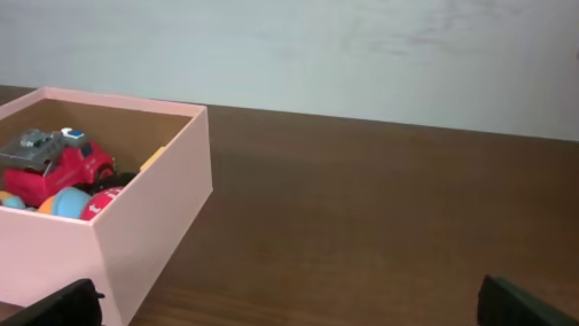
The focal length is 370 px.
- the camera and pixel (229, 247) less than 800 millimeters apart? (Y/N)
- Y
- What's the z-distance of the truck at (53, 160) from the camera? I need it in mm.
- 336 millimeters
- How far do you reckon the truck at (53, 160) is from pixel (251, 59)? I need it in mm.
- 353 millimeters
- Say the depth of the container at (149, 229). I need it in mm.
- 287 millimeters
